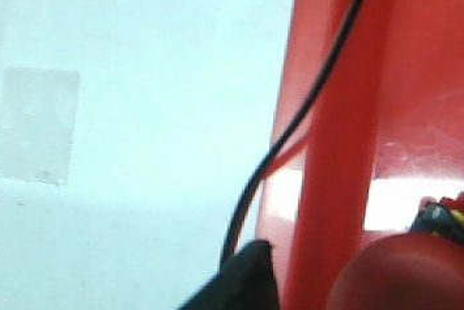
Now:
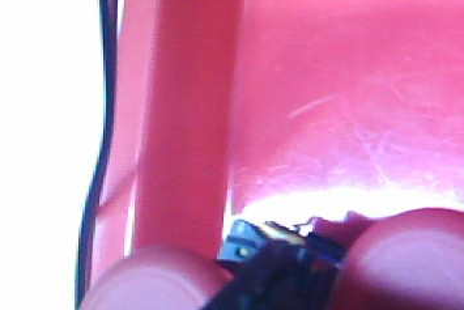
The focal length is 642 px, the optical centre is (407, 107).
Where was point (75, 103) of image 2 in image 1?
[202, 53]
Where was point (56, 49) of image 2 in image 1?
out of view
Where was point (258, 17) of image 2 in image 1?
out of view
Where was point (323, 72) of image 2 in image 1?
out of view
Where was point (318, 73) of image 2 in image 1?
out of view
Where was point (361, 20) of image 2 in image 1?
out of view
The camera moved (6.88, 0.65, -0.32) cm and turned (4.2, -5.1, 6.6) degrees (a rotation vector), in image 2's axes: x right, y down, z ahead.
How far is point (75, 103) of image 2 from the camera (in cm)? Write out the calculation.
In image 1: (202, 53)
Lens distortion: small
Corrected for the turn = (202, 53) rotated by (-4.2, 5.1, -6.6) degrees = (262, 121)
Parallax in x = 262 - 75 = 187 px
Pixels from centre = 262 - 407 = -145 px
Depth = (focal length * move right - pixels from centre * move ahead) / parallax = (642 * 6.88 - (-145) * (-0.32)) / 187 = (4416.96 - 46.4) / 187 = 4370.56 / 187 = 23.4 cm
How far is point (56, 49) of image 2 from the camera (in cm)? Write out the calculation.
In image 1: out of view, so can't triangulate
Estimated depth ~ 24.2 cm
